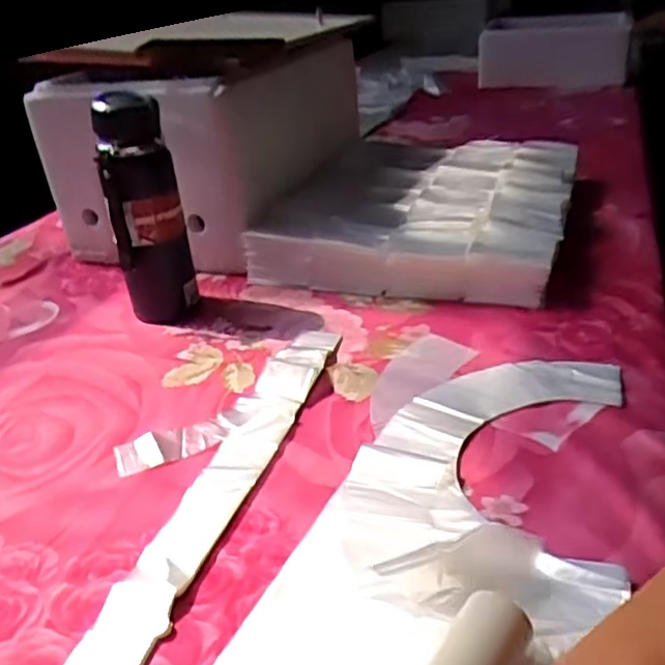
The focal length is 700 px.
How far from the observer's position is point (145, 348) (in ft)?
2.34

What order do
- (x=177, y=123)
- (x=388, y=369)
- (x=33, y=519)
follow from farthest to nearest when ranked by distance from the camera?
(x=177, y=123)
(x=388, y=369)
(x=33, y=519)

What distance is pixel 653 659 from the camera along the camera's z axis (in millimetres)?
281

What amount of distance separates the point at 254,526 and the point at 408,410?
16.9cm

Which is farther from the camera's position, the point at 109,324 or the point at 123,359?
the point at 109,324

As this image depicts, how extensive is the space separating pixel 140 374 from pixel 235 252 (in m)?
0.21

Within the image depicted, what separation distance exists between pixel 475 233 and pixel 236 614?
0.48 metres

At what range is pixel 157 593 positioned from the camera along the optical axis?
441mm

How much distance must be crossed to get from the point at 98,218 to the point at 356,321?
0.35m

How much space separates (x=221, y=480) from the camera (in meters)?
0.53

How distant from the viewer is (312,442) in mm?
573

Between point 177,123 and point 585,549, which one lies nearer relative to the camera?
point 585,549

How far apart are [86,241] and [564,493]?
0.65 meters

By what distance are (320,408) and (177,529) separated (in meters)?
0.17

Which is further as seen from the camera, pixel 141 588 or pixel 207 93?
pixel 207 93

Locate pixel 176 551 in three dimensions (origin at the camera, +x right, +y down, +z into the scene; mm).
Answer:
(-104, 147, 469)

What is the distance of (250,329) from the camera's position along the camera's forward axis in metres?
0.74

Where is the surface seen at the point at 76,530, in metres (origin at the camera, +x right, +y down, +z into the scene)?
(-0.183, 0.142, 0.501)

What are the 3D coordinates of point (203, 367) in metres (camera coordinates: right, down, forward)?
(-0.125, 0.034, 0.677)

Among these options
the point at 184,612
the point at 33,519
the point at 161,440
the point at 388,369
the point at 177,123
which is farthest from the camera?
the point at 177,123

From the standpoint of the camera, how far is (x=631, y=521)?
1.550 feet

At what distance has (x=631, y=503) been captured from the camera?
48.6cm

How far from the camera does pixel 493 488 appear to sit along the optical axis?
0.51 m
